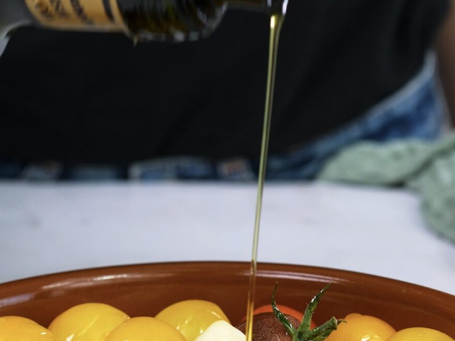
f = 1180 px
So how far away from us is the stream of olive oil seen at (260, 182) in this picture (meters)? 0.354 meters
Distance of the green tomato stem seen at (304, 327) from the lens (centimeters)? 35.6 centimeters
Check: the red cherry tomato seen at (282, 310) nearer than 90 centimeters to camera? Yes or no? yes
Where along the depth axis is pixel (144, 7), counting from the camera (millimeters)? 358 millimeters
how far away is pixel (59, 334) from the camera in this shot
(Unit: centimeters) 37.6 centimeters
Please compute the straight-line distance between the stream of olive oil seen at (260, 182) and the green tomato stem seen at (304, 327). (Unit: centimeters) 4.6 centimeters
